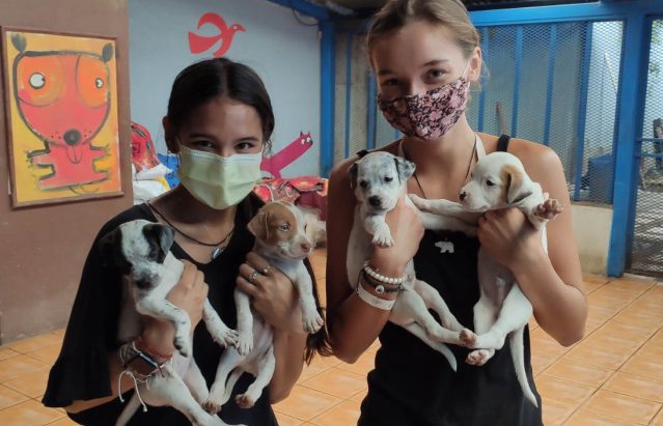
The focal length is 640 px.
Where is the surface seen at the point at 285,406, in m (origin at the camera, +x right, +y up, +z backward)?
(-0.25, -1.07, -3.50)

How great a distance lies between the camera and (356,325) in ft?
4.53

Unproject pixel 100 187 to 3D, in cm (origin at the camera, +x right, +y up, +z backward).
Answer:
(-168, 19, -460)

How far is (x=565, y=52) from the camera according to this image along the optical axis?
6509 millimetres

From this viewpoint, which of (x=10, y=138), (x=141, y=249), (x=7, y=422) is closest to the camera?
(x=141, y=249)

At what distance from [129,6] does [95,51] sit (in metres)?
1.26

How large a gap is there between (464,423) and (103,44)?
4.00 metres

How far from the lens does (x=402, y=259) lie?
1321mm

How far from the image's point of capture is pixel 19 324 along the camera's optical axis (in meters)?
4.35

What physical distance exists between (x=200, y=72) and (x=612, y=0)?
5838 mm

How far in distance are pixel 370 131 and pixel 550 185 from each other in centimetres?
669

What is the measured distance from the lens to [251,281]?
4.24 feet

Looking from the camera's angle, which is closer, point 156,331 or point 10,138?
point 156,331

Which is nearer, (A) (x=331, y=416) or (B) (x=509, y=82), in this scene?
(A) (x=331, y=416)

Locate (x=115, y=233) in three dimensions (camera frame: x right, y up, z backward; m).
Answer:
(-0.40, -0.04, -1.17)

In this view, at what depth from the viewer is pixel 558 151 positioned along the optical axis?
6.71 m

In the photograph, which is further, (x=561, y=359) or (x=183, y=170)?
(x=561, y=359)

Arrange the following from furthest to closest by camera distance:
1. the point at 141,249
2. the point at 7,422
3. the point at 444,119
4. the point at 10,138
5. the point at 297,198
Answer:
the point at 297,198 > the point at 10,138 > the point at 7,422 > the point at 444,119 > the point at 141,249

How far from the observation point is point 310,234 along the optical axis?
1.39 m

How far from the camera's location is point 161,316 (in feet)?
3.79

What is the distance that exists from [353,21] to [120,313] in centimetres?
718

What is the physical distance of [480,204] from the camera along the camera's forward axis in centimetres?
130

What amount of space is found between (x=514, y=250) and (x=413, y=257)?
0.22 meters
